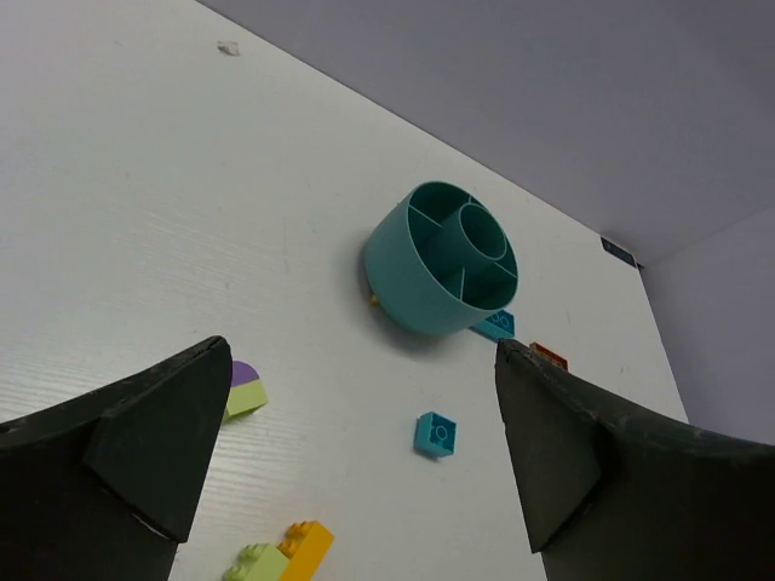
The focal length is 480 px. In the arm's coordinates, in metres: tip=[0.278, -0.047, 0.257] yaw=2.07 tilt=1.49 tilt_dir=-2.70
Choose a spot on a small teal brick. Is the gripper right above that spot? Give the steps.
Small teal brick: at (436, 435)
Where the gripper would land: (163, 485)
Error right in the picture ≈ 0.223 m
Error up in the picture ≈ 0.069 m
Picture right, in the arm's axes = (cos(yaw), sin(yaw)) = (cos(2.07), sin(2.07)) = (-0.479, 0.878)
Picture up, in the arm's axes = (-sin(yaw), cos(yaw)) = (-0.878, -0.479)
Move = error right × picture right + error up × picture up = 0.223 × (-0.479, 0.878) + 0.069 × (-0.878, -0.479) = (-0.167, 0.163) m
Target = tip + move = (0.278, -0.047) + (-0.167, 0.163) = (0.111, 0.116) m
Distance to move = √((-0.167)² + 0.163²) = 0.233 m
Lined up (within 0.02 m)? 0.233 ≥ 0.02, so no
